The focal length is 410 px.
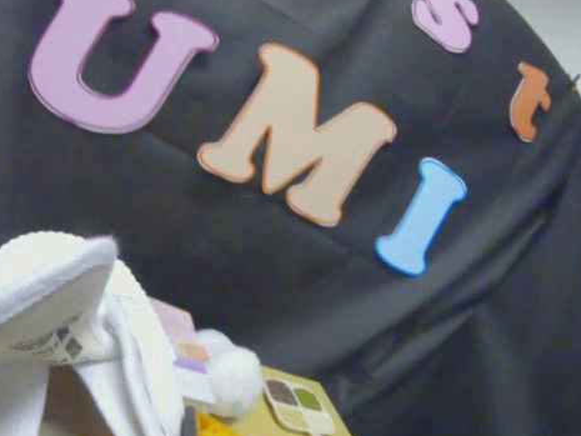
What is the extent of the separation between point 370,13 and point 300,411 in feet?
3.15

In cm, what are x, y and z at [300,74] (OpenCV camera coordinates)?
(3.5, -32.9, 78.2)

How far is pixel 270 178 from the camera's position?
826 mm

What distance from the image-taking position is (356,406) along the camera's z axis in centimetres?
106.5

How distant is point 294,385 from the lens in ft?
2.67

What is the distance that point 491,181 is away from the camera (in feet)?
3.46

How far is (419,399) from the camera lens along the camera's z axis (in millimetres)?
1100

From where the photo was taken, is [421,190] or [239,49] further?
[421,190]

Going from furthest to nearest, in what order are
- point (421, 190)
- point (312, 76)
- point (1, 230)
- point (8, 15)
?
1. point (421, 190)
2. point (312, 76)
3. point (1, 230)
4. point (8, 15)

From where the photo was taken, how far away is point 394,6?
815 mm

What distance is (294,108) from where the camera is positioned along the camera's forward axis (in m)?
0.80

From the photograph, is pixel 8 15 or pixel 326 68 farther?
pixel 326 68

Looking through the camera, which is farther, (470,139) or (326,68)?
(470,139)

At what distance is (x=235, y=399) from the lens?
21.99 inches

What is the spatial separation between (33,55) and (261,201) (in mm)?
558

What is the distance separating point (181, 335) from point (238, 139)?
0.43 meters

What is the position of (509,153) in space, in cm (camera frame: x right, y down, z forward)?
(64.5, -22.4, 105.3)

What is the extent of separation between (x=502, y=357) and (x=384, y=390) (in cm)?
37.7

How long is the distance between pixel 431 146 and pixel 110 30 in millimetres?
753

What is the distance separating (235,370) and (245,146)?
1.551 feet

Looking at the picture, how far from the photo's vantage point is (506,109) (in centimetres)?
101.1

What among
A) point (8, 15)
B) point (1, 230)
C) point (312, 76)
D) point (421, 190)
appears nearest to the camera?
point (8, 15)

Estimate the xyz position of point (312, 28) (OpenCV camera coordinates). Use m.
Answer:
(0.071, -0.445, 0.763)
